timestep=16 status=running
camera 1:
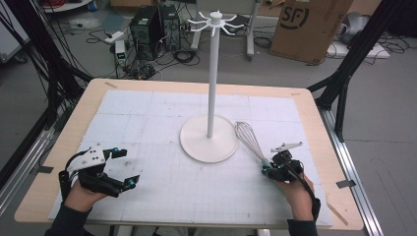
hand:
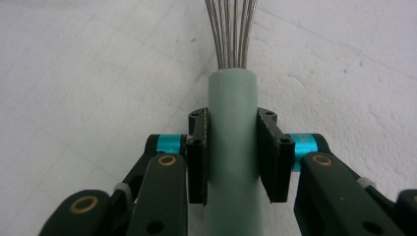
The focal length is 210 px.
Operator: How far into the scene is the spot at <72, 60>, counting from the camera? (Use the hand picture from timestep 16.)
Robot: The camera sees the spot at <72, 60> at a depth of 12.2 centimeters.
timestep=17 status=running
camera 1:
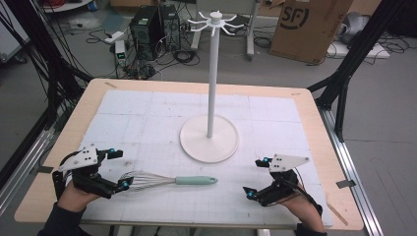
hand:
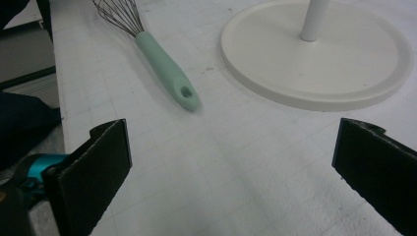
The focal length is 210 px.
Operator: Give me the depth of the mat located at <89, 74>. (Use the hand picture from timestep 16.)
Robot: The mat located at <89, 74> sits 12.0 centimeters from the camera.
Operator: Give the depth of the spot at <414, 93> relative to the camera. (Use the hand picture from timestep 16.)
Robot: The spot at <414, 93> has a depth from the camera of 11.3 centimeters.
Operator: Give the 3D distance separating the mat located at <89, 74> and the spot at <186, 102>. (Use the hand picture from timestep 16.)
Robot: The distance from the mat located at <89, 74> to the spot at <186, 102> is 5.8 centimeters.
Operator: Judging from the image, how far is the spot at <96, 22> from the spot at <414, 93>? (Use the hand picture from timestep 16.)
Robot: The actual distance between the spot at <96, 22> and the spot at <414, 93> is close to 18.3 centimeters.
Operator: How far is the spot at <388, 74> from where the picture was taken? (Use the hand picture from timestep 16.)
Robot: Measured from the camera, the spot at <388, 74> is 11.7 centimeters away.
